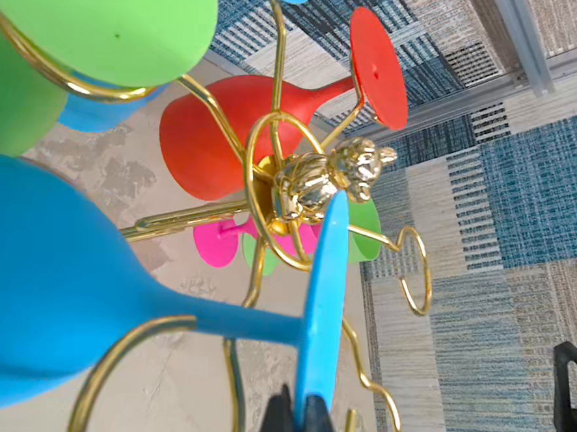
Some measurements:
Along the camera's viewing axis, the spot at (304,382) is 9.0 cm out.
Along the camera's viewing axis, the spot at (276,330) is 10.5 cm out.
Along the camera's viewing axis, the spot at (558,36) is 66.2 cm out.
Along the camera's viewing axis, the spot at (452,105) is 82.6 cm out.
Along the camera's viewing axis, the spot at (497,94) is 77.9 cm out.
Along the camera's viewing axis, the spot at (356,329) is 78.3 cm out.
